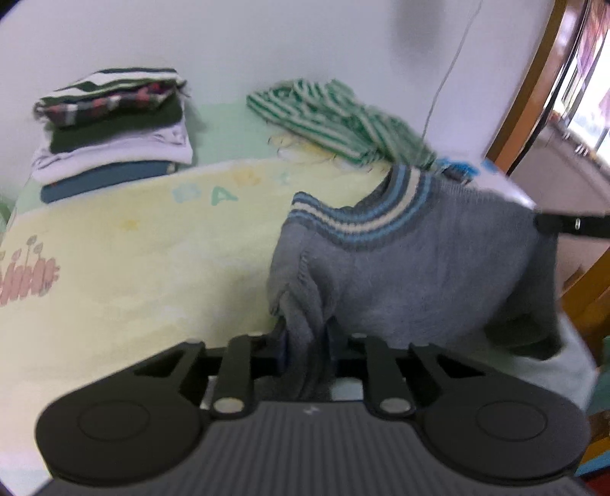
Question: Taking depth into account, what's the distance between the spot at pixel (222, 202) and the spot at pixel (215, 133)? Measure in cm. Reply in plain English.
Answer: The actual distance between the spot at pixel (222, 202) and the spot at pixel (215, 133) is close to 20.1 centimetres.

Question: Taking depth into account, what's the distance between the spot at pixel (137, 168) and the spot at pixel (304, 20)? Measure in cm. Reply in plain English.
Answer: The actual distance between the spot at pixel (137, 168) and the spot at pixel (304, 20) is close to 45.3 centimetres.

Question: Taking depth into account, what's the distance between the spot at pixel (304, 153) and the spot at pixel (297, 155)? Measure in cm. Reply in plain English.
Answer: The actual distance between the spot at pixel (304, 153) and the spot at pixel (297, 155) is close to 1.6 centimetres.

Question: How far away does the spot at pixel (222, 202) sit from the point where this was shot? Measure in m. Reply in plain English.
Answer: In camera coordinates, the spot at pixel (222, 202) has a depth of 0.343 metres.

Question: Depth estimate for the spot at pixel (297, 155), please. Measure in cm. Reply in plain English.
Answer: From the lens, the spot at pixel (297, 155) is about 45.5 centimetres away.

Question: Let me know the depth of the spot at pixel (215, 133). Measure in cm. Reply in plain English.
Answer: The estimated depth of the spot at pixel (215, 133) from the camera is 45.8 centimetres.

